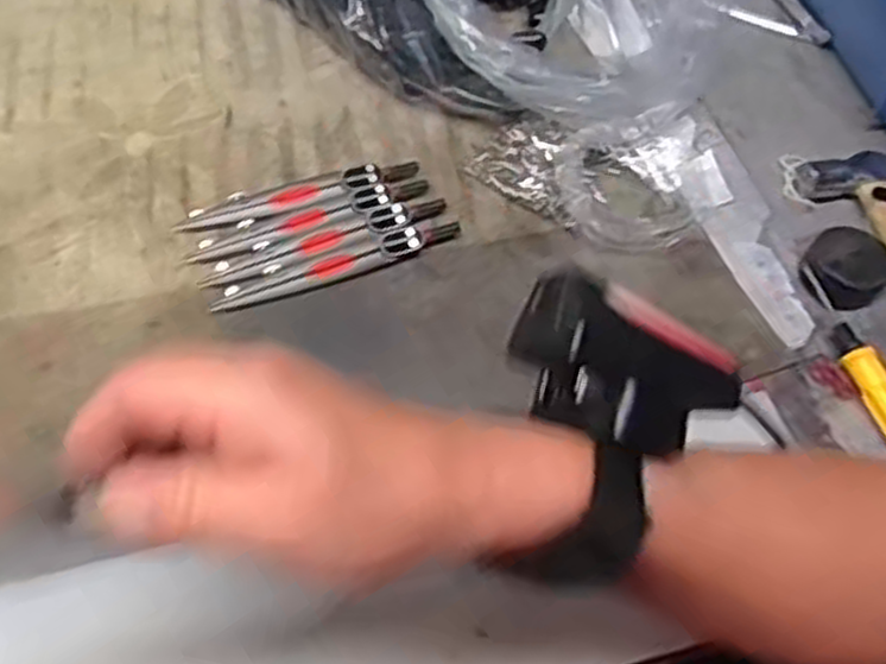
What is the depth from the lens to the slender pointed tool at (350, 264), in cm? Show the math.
Edges: (208, 306), (460, 228)
True span across the line of sight ≈ 13.3 cm
Apparent span = sqrt((460 - 208)^2 + (306 - 228)^2) = 264 px
Focal length ≈ 940 px
Depth = focal length * true span / apparent span = 940 * 13.3 / 264 = 47.4 cm
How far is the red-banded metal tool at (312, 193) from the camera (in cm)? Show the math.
Edges: (177, 227), (419, 169)
True span across the line of sight ≈ 13.3 cm
Apparent span = sqrt((419 - 177)^2 + (227 - 169)^2) = 249 px
Depth = focal length * true span / apparent span = 940 * 13.3 / 249 = 50.2 cm
